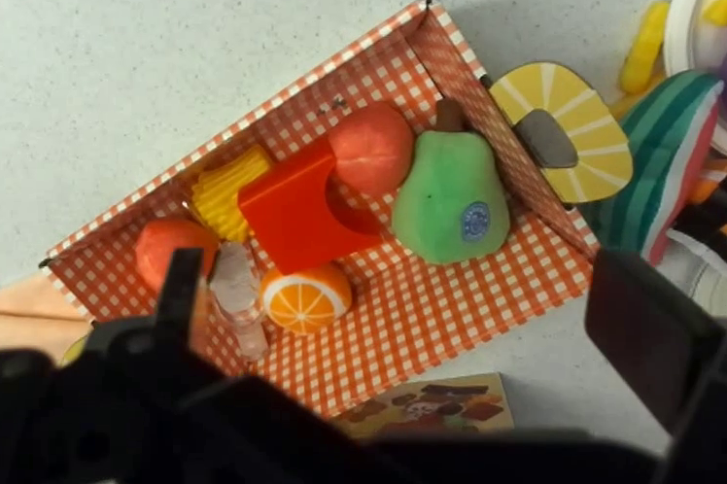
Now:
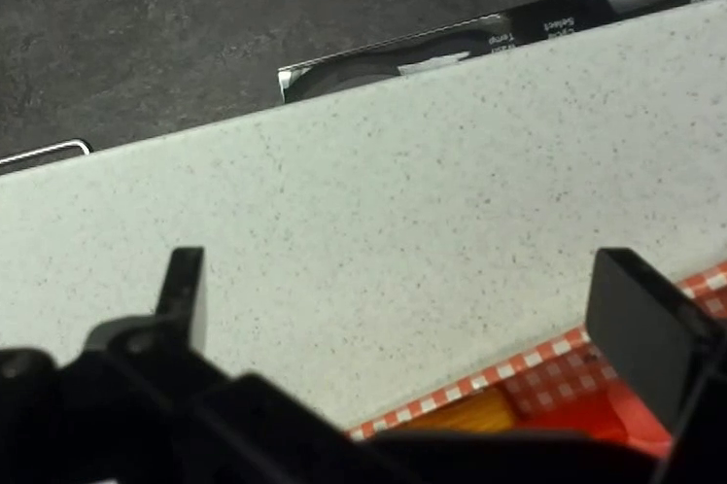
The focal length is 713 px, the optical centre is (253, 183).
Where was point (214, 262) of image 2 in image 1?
[30, 80]
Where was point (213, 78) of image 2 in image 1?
out of view
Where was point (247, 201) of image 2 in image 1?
[49, 24]
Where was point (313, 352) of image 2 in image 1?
[123, 141]
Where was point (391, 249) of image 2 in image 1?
[172, 50]
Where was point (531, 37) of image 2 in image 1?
out of view
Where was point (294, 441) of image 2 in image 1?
on the gripper
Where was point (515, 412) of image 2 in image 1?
[275, 161]
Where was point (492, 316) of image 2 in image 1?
[253, 93]
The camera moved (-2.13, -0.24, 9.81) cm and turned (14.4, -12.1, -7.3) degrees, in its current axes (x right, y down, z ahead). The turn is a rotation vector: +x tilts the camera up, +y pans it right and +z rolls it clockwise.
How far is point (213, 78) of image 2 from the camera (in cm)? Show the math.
Match in image 1: out of view, so can't triangulate
Depth ≈ 134.4 cm
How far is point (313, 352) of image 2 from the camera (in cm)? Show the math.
Match in image 1: (123, 141)
Lens distortion: small
Corrected for the turn = (123, 141) rotated by (-14.4, 12.1, 7.3) degrees = (269, 315)
Shift in x = 269 − 313 = -44 px
Pixels from centre = 269 − 253 = 16 px
Depth = (focal length × move right − pixels from centre × move ahead) / shift = (713 × (-2.13) − 16 × 9.81) / (-44) = (-1518.69 − 156.96) / (-44) = -1675.65 / (-44) = 38.1 cm
